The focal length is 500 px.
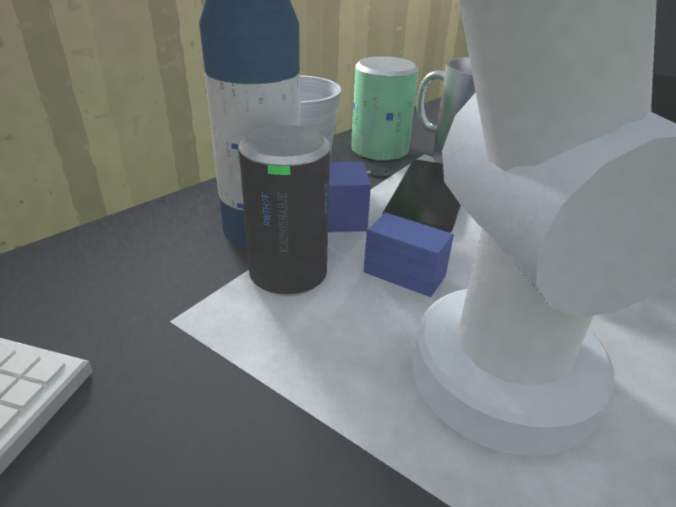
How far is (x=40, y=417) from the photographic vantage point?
29.7cm

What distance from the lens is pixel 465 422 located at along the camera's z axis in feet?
0.972

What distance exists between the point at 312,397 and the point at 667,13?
1.313ft

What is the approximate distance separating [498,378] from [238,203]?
258 millimetres

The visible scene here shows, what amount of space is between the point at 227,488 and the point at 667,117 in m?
0.452

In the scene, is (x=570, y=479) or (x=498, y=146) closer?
(x=498, y=146)

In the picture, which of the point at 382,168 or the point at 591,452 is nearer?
the point at 591,452

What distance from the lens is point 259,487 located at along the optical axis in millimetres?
276

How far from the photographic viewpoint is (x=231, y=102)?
38.7 cm

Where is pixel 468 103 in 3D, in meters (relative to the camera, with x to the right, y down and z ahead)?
(0.071, -0.082, 0.275)

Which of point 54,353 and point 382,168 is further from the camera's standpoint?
point 382,168

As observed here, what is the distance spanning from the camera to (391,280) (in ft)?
1.399

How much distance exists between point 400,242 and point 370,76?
25.5 cm

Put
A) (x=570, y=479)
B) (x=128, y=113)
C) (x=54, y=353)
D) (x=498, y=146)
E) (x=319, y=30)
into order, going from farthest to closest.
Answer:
1. (x=319, y=30)
2. (x=128, y=113)
3. (x=54, y=353)
4. (x=570, y=479)
5. (x=498, y=146)

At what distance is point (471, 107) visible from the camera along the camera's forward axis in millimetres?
271

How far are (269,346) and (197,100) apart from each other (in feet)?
1.699

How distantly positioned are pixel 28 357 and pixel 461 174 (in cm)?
29.3

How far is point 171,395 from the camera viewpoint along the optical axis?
12.81 inches

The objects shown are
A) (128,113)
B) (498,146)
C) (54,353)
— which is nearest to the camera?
(498,146)

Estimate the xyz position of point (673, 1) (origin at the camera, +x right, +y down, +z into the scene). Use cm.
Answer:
(26.0, -19.5, 39.0)

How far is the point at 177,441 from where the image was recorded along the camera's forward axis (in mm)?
298

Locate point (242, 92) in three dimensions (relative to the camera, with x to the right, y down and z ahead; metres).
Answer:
(-0.072, -0.122, 0.381)

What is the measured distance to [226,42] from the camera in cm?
36.2
